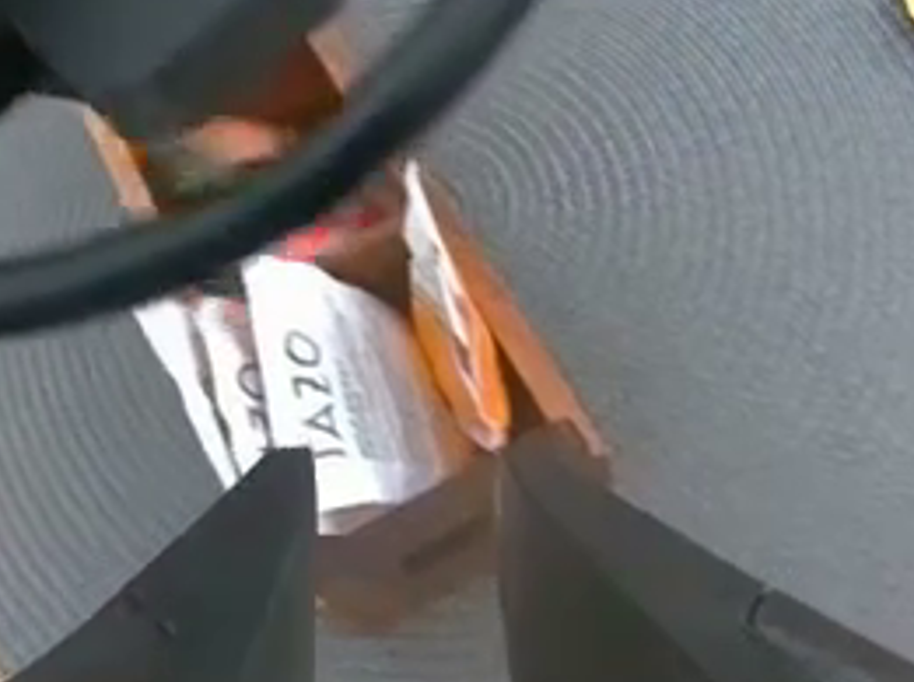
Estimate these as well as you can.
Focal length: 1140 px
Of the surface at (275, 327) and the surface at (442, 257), the surface at (275, 327) is higher.
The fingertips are 207 millimetres off the table.
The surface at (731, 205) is 0 millimetres above the table.
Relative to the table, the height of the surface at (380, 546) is 58 millimetres.
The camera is 313 millimetres above the table.
